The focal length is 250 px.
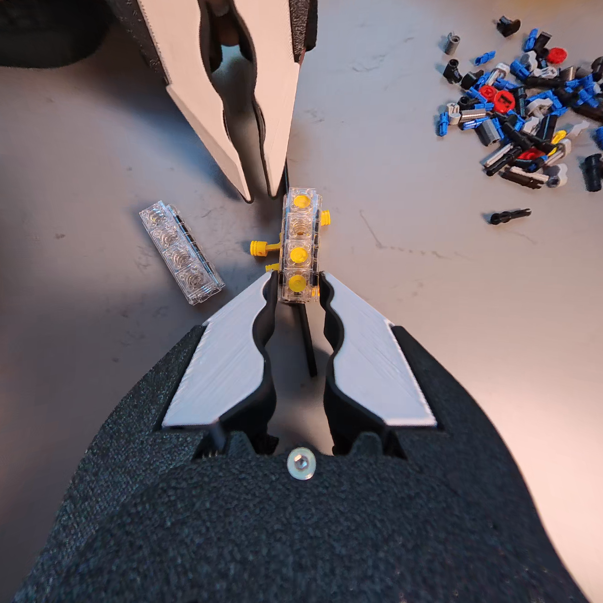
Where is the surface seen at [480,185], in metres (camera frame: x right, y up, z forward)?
(0.122, 0.079, 0.173)

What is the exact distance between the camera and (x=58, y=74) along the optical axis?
20.6cm

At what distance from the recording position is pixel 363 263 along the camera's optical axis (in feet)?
0.543

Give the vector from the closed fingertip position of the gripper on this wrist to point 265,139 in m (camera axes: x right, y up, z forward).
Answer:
(-0.020, 0.074, -0.015)

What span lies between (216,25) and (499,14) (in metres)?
0.225

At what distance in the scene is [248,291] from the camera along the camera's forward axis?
116 millimetres

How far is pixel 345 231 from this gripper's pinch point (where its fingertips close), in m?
0.048

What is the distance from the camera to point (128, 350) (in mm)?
160

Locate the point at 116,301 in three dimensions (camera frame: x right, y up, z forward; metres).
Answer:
(-0.122, 0.000, 0.167)

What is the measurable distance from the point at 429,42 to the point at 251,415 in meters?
0.292

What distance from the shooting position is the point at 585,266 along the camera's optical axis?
15.9 centimetres

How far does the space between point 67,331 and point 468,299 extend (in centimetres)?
25.6

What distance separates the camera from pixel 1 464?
0.487ft

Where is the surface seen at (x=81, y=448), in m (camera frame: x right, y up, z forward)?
(-0.130, -0.087, 0.149)

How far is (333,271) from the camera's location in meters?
0.165

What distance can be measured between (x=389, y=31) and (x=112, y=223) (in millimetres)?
261

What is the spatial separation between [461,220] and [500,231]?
1.00 inches

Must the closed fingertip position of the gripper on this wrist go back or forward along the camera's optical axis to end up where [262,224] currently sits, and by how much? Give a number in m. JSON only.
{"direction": "forward", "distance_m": 0.021}

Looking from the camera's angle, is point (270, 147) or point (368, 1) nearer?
point (270, 147)

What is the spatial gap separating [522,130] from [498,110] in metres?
0.024

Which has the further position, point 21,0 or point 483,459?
point 21,0

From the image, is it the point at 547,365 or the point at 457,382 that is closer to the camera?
the point at 457,382

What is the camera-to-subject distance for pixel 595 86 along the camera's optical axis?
0.587 feet

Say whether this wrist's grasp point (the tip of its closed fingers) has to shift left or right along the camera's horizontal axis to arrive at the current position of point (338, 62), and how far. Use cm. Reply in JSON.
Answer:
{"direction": "right", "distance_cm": 2.9}

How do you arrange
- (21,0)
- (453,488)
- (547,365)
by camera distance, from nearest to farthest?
(453,488)
(547,365)
(21,0)

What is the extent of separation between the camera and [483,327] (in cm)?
15.4

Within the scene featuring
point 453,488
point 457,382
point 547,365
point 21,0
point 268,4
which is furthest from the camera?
point 21,0
